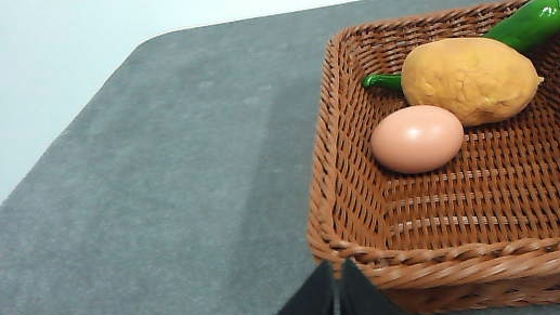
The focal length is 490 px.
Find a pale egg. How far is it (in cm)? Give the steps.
Position in the image: (416, 138)
Opposite edges: (370, 144), (464, 134)
Apparent span = √((464 - 370)² + (144 - 134)²) = 95 px
Physical span ≈ 6.0 cm
Distance from the camera = focal length · physical span / apparent span = 490 · 6.0 / 95 = 30.9 cm
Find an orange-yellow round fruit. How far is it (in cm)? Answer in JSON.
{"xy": [470, 80], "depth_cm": 32.4}
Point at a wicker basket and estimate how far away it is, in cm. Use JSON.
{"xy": [470, 259], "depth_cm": 19.3}
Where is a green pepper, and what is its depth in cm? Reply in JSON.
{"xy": [535, 20], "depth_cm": 36.4}
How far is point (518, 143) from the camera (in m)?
0.336
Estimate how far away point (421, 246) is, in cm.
27.2
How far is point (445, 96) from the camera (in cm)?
33.3
